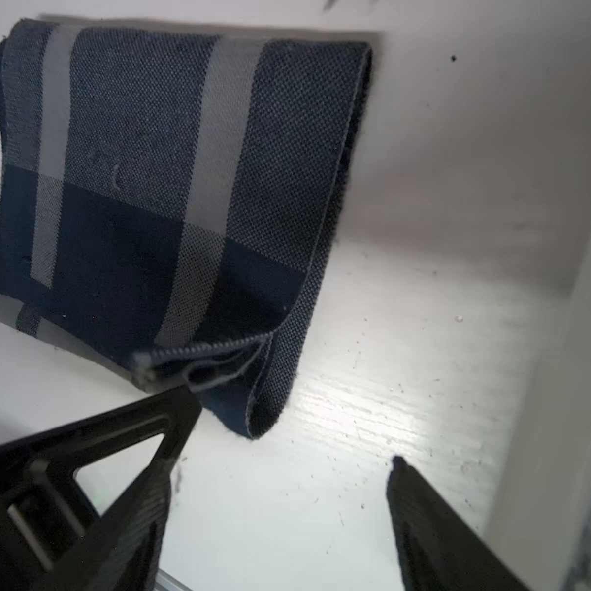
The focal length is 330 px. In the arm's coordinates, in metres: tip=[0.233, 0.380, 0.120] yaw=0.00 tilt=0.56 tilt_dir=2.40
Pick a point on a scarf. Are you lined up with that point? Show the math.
Scarf: at (160, 179)
Spot straight below the gripper: (354, 369)
Error right in the image: about -0.119 m
Error up in the image: about 0.106 m
Image right, in the arm's axes = (cos(yaw), sin(yaw)) = (cos(0.00), sin(0.00)) = (1.000, 0.000)
Image up, in the arm's axes = (-sin(yaw), cos(yaw)) = (0.000, 1.000)
Move = error right * image right + error up * image up = -0.119 * (1.000, 0.000) + 0.106 * (0.000, 1.000) = (-0.119, 0.106) m
Target = tip + move = (0.233, 0.380) + (-0.119, 0.106) = (0.114, 0.486) m
Length of the move = sqrt((-0.119)^2 + 0.106^2) = 0.159 m
Lined up (within 0.02 m)? 0.159 >= 0.02, so no
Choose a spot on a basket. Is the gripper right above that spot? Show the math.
Basket: at (574, 310)
Spot straight below the gripper: (354, 369)
Error right in the image: about 0.097 m
Error up in the image: about 0.039 m
Image right, in the arm's axes = (cos(yaw), sin(yaw)) = (cos(0.00), sin(0.00)) = (1.000, 0.000)
Image up, in the arm's axes = (-sin(yaw), cos(yaw)) = (0.000, 1.000)
Move = error right * image right + error up * image up = 0.097 * (1.000, 0.000) + 0.039 * (0.000, 1.000) = (0.097, 0.039) m
Target = tip + move = (0.233, 0.380) + (0.097, 0.039) = (0.330, 0.419) m
Length of the move = sqrt(0.097^2 + 0.039^2) = 0.105 m
Lined up (within 0.02 m)? 0.105 >= 0.02, so no
